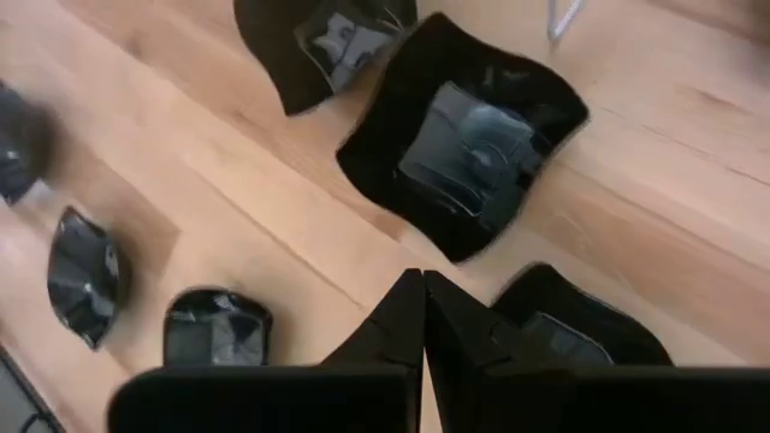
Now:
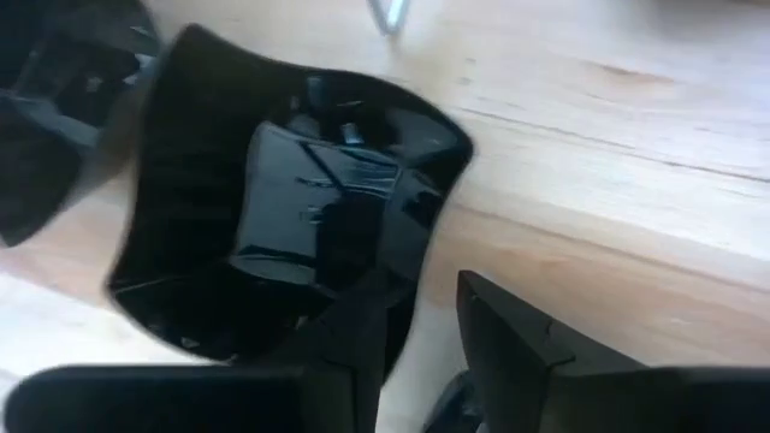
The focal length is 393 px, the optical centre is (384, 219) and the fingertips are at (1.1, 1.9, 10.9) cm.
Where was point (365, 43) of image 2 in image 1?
[534, 43]
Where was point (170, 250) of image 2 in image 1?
[378, 141]
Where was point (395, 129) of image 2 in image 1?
[539, 101]
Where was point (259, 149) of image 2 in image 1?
[440, 97]
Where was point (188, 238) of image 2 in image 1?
[390, 137]
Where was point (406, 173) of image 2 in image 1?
[536, 132]
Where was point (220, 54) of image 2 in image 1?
[447, 32]
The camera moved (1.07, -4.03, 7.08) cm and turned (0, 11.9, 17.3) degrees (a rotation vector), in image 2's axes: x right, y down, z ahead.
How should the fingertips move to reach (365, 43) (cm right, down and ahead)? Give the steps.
Same point in image 1: (534, 43)
Lens distortion: small
Corrected for the turn = (534, 43) rotated by (0, -11.9, -17.3) degrees = (392, 27)
Shift in x = 392 - 365 = 27 px
Pixels from centre = 392 - 384 = 8 px
Depth = (focal length * move right - pixels from centre * move ahead) / shift = (393 * 1.07 - 8 * 7.08) / 27 = (420.51 - 56.64) / 27 = 363.87 / 27 = 13.5 cm
Right of the camera = (x - centre x) * depth / focal length = (365 - 384) * 13.5 / 393 = -0.7 cm
Down from the camera = (y - centre y) * depth / focal length = (43 - 219) * 13.5 / 393 = -6.0 cm
From the fingertips = (right, down, depth) - fingertips = (-0.7, -6.0, 13.5) - (1.1, 1.9, 10.9) = (-1.8, -7.9, 2.6) cm
Between the fingers? no
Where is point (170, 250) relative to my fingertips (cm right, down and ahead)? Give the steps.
Same point in image 1: (378, 141)
Lens distortion: small
Corrected for the turn = (378, 141) rotated by (0, -11.9, -17.3) degrees = (272, 157)
Shift in x = 272 - 170 = 102 px
Pixels from centre = 272 - 384 = -112 px
Depth = (focal length * move right - pixels from centre * move ahead) / shift = (393 * 1.07 - (-112) * 7.08) / 102 = (420.51 - (-792.96)) / 102 = 1213.47 / 102 = 11.9 cm
Right of the camera = (x - centre x) * depth / focal length = (170 - 384) * 11.9 / 393 = -6.5 cm
Down from the camera = (y - centre y) * depth / focal length = (250 - 219) * 11.9 / 393 = 0.9 cm
From the fingertips = (right, down, depth) - fingertips = (-6.5, 0.9, 11.9) - (1.1, 1.9, 10.9) = (-7.6, -1.0, 1.0) cm
Between the fingers? no
